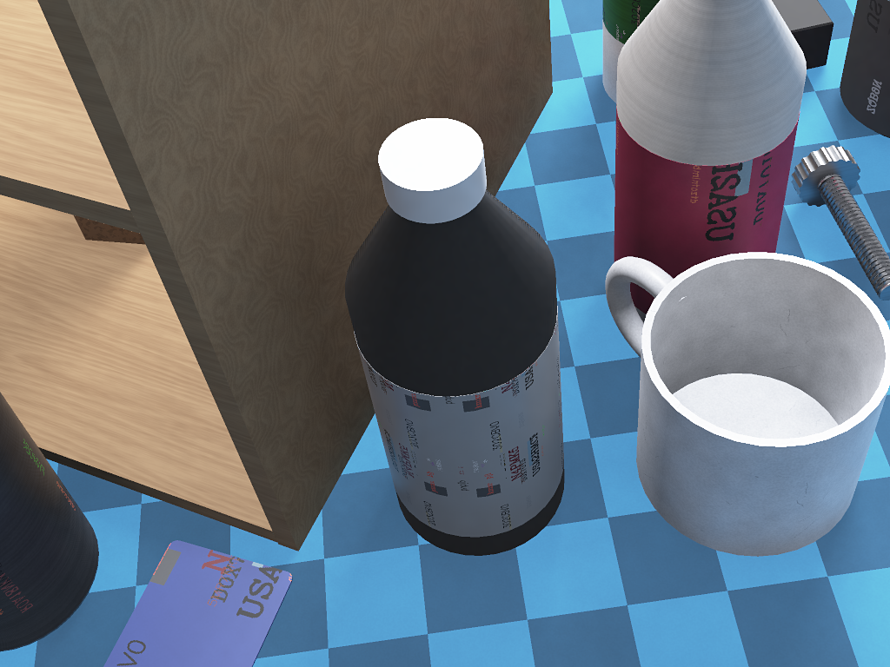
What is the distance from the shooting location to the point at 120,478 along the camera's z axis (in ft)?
1.58

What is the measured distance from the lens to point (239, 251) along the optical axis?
1.176 ft

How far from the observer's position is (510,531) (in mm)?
441

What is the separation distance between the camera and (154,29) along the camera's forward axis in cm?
29.2

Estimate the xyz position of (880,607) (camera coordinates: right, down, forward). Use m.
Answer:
(0.156, 0.098, 0.423)

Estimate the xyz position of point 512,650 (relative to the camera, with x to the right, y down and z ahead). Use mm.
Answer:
(24, 115, 427)

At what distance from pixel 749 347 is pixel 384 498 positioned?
158mm

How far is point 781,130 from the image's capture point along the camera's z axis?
0.42 meters

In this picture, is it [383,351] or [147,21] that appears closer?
[147,21]

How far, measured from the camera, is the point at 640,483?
465mm

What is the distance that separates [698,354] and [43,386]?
28.0 centimetres

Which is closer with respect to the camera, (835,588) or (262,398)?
(262,398)

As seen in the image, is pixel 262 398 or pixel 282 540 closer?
pixel 262 398

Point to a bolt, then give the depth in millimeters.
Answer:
[833,190], 525 millimeters

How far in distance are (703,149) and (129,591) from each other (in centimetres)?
27.3

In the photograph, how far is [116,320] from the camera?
1.752 feet

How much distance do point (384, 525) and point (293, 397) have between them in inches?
2.96

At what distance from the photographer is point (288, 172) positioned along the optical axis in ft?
1.23
